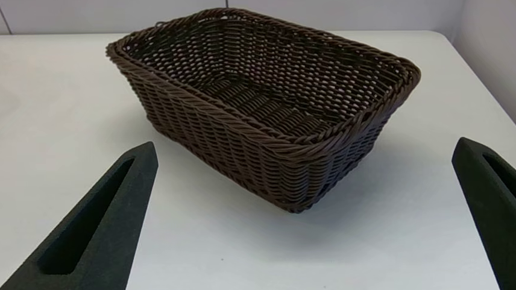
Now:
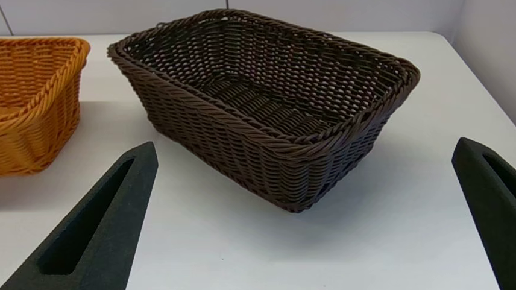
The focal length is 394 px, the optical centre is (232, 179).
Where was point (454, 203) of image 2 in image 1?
[454, 203]
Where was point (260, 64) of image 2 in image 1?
[259, 63]
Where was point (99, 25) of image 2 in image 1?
[99, 23]
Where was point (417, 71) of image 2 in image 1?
[418, 70]
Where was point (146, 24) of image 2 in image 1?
[143, 24]
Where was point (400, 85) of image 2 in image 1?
[401, 84]
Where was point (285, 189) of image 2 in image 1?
[284, 189]
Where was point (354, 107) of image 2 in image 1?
[355, 107]
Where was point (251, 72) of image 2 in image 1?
[250, 71]
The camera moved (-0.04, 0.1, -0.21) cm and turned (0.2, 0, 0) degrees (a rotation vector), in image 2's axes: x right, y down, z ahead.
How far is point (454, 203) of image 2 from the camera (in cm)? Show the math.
In image 1: (454, 203)
Lens distortion: too large to triangulate
Estimated depth ~ 38.7 cm
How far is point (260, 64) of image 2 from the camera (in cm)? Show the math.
In image 1: (259, 63)
Lens distortion: small
Corrected for the turn = (259, 63) rotated by (-0.2, 0, 0) degrees = (259, 64)
Shift in x = 259 - 260 = -1 px, too small to triangulate
Estimated depth ~ 52.4 cm
